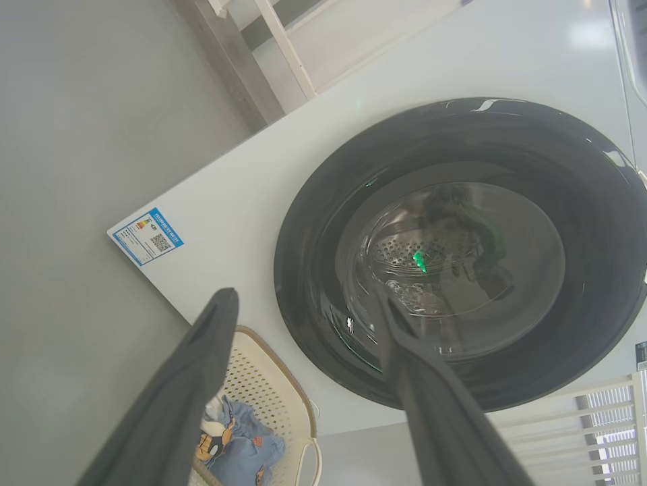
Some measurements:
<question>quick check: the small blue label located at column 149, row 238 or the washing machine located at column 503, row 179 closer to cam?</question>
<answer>the washing machine</answer>
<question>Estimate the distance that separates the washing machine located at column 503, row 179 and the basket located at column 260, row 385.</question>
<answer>52.9 cm</answer>
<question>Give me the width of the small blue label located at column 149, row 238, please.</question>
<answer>6.6 cm</answer>
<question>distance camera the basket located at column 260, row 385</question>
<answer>63.6 cm</answer>
